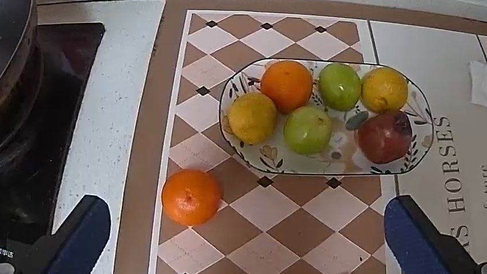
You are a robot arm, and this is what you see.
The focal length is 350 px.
Which vertical rule-of-thirds line is the dark red pomegranate nearer to: left or right?
right
To move the loose orange at 190,196 onto the spot of the dark red pomegranate by the shortest path, which way does it go in the image, left or right?
right
To hold on to the part of the patterned oval plate at 421,112 with a single half-width crop, which side should I cut away, right or left?
left
